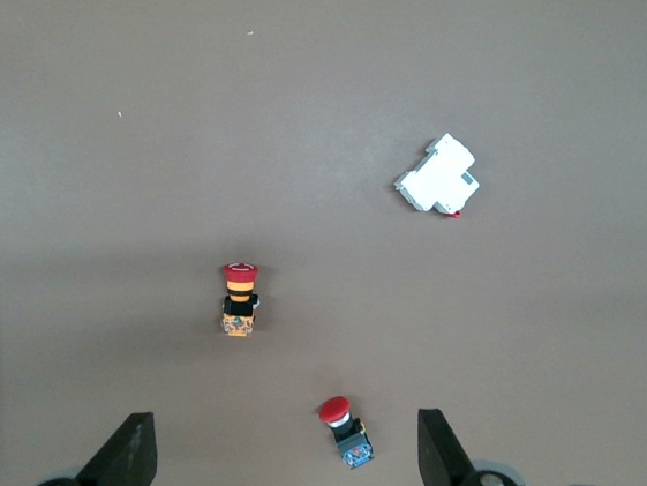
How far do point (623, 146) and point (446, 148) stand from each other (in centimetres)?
22.7

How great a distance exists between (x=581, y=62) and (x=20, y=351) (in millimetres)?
724

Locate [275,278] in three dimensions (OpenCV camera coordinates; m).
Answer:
(-0.056, 0.042, 0.515)

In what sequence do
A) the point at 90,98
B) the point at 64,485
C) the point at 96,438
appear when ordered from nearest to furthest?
the point at 64,485, the point at 90,98, the point at 96,438

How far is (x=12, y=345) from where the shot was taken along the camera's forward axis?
1.638ft

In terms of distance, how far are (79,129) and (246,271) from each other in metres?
0.239

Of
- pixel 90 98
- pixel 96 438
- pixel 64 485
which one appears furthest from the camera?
pixel 96 438

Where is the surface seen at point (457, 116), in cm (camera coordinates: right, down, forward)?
(15.2, -14.4, 51.2)

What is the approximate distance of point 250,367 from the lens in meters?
0.524

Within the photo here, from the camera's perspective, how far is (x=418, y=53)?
0.501 metres

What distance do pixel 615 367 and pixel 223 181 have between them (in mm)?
534

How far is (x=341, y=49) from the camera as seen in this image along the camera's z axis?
49.5 centimetres

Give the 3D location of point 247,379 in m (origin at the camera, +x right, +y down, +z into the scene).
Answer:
(-0.091, 0.162, 0.525)

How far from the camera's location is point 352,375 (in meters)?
0.534

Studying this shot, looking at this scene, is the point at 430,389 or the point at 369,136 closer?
the point at 369,136

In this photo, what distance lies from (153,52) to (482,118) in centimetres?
37.1

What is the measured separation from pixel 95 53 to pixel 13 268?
0.254 metres

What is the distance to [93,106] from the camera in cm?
48.1

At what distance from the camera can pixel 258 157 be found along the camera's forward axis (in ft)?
1.642

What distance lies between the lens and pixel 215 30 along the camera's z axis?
0.483 m

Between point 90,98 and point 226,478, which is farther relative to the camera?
point 226,478

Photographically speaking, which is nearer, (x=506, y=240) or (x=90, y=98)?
(x=90, y=98)

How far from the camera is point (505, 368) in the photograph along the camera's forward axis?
548mm
